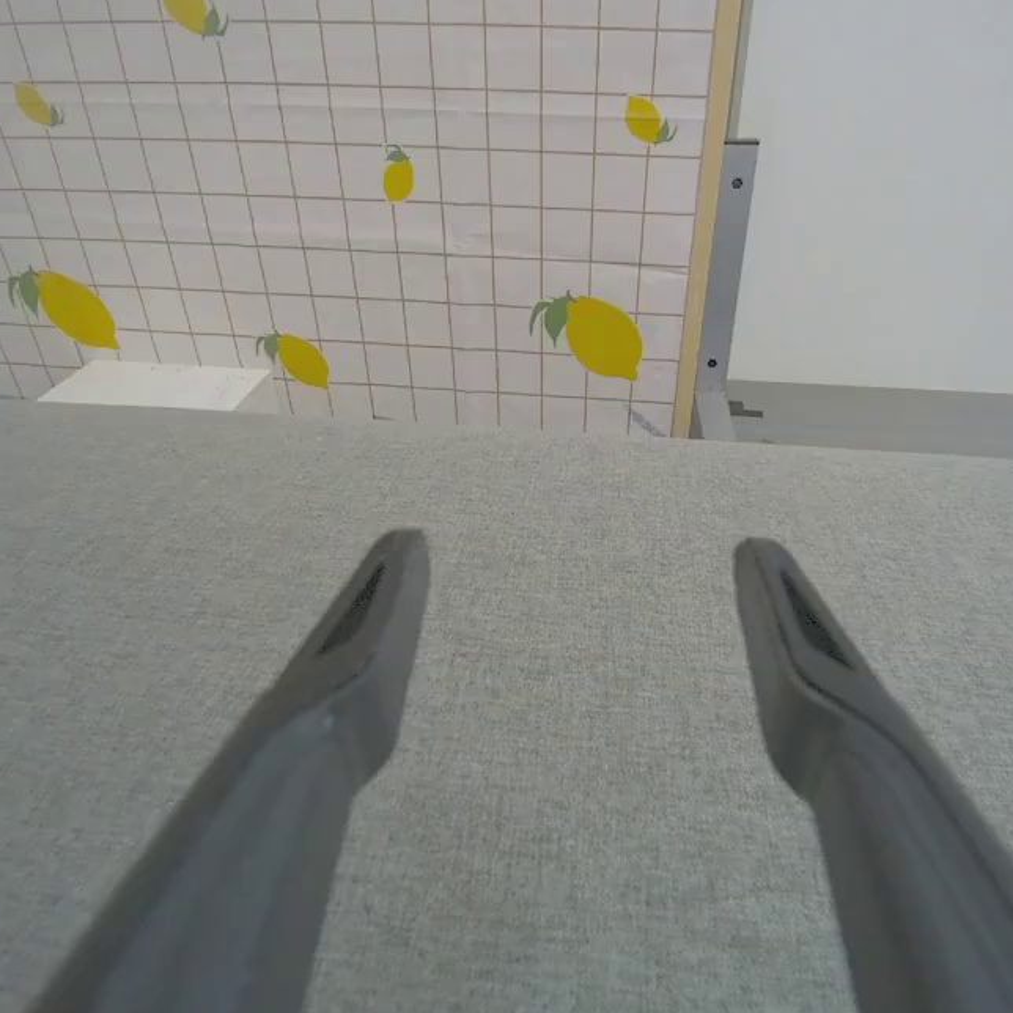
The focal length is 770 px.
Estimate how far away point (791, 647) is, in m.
0.09
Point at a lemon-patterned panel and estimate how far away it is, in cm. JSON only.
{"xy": [176, 158], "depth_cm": 73.7}
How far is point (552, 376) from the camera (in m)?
0.82
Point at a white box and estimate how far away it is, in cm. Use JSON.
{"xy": [153, 381], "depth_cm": 84.0}
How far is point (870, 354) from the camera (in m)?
0.94
